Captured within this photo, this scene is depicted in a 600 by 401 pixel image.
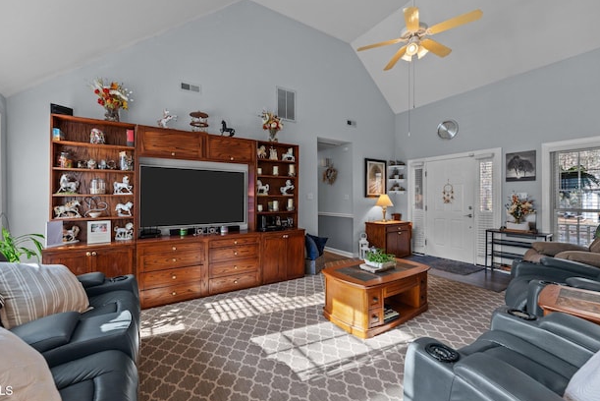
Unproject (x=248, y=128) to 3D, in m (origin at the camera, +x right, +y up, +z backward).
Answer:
(-0.82, 1.16, -4.40)

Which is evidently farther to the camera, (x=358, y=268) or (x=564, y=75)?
(x=564, y=75)

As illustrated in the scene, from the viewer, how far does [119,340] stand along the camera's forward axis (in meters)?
1.50

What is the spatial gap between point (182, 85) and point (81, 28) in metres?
1.22

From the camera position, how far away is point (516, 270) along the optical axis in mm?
3204

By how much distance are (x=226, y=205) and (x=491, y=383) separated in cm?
347

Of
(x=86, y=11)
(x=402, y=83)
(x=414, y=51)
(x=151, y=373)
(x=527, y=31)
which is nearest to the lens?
(x=151, y=373)

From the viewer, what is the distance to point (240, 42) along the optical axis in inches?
169

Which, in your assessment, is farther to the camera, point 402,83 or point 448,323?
point 402,83

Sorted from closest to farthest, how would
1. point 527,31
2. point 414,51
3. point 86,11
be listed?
point 86,11 < point 414,51 < point 527,31

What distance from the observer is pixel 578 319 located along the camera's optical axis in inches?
59.4

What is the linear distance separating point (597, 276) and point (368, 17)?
477cm

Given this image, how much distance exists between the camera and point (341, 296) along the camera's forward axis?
279 cm

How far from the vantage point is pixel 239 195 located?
4.09m

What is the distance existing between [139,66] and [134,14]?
0.64 m

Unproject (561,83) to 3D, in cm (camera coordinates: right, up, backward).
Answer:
(401, 180, -430)

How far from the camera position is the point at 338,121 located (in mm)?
5542

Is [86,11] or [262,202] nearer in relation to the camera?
[86,11]

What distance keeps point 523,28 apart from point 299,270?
494cm

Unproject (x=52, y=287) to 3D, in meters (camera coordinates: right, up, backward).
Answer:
(-1.66, -0.58, -1.81)

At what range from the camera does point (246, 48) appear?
4.37 m

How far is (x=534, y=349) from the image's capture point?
1.51 m

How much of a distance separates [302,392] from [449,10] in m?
5.40
